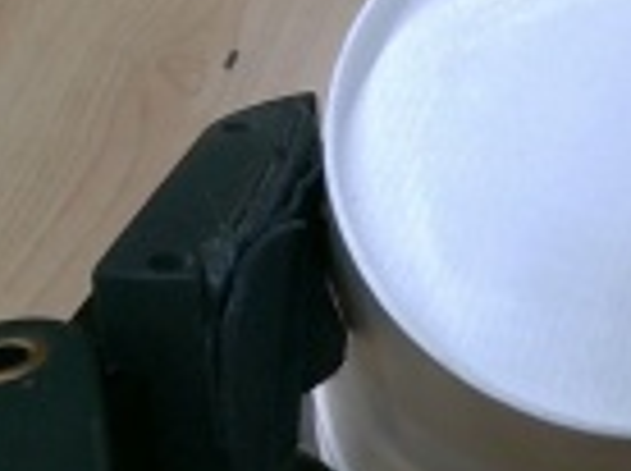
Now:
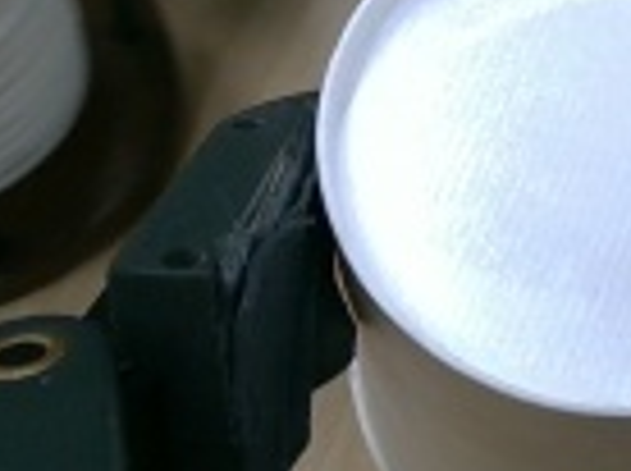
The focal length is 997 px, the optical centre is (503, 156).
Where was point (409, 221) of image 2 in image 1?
moved
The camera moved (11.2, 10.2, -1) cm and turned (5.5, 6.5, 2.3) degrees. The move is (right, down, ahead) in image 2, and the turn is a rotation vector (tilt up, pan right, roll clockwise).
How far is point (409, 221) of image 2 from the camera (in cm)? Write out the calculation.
Same point in image 1: it moved, so can't triangulate
Depth by eye ≈ 8.8 cm
